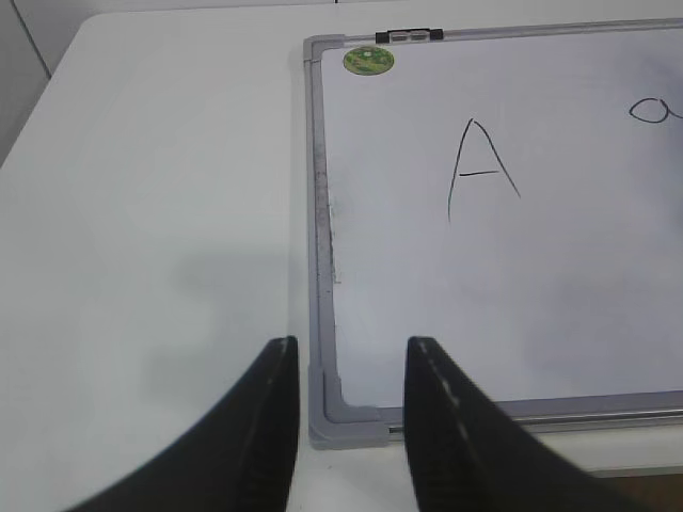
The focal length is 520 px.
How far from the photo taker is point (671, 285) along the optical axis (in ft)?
1.22

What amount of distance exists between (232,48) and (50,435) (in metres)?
0.44

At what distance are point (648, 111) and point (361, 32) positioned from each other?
31.5 cm

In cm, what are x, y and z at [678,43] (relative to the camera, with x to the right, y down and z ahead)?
(36.6, -21.3, 57.5)

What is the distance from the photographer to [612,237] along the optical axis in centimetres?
40.2

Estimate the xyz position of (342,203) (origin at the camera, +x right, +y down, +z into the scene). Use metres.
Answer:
(0.000, -0.029, 0.435)

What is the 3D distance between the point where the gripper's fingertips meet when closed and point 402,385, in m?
0.22

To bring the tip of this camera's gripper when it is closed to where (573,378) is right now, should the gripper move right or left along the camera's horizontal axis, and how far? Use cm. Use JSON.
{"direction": "right", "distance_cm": 14.2}

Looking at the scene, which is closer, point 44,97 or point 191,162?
point 191,162

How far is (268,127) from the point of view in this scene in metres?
0.51

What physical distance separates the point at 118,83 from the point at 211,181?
7.76 inches

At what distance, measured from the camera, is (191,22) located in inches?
25.42

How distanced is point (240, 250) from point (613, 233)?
0.29 metres

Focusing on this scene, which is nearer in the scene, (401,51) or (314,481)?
(314,481)

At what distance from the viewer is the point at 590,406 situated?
0.32 m

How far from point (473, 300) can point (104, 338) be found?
0.26m

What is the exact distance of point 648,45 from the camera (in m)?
0.57

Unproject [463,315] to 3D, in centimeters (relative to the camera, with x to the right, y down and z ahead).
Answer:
(8.4, 5.3, 36.1)

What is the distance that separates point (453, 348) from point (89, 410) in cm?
23.3

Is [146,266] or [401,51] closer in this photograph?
[146,266]

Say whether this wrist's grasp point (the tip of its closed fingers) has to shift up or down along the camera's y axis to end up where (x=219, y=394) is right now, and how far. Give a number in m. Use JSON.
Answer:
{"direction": "down", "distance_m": 0.067}

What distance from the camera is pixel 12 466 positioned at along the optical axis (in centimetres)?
30.7

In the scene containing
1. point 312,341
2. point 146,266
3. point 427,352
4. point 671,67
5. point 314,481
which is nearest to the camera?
point 427,352

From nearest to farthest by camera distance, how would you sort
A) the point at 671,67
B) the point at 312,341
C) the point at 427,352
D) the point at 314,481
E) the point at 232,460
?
1. the point at 232,460
2. the point at 427,352
3. the point at 314,481
4. the point at 312,341
5. the point at 671,67

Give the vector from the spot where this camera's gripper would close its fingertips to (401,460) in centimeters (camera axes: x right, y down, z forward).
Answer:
(3.3, 9.7, 18.5)

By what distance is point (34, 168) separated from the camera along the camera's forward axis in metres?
0.48

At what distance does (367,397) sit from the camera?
32.5cm
